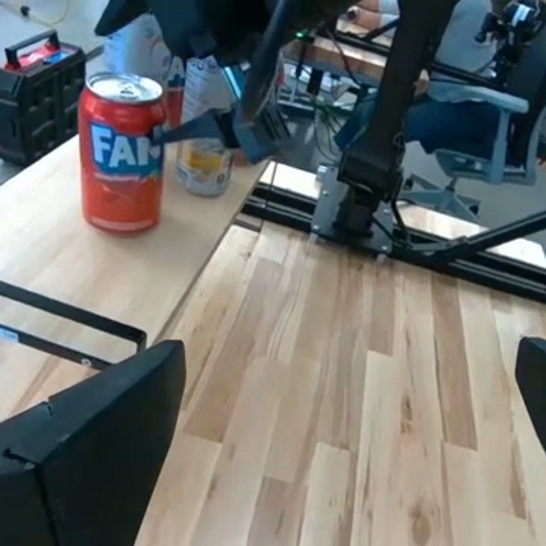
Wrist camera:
> Where's the tall can seen at (205, 160) relative to the claw, left or right? Return JSON.
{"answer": "left"}
> 800 mm forward along the gripper axis — would that still leave it short of the tall can seen at (205, 160)? Return JSON.
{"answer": false}
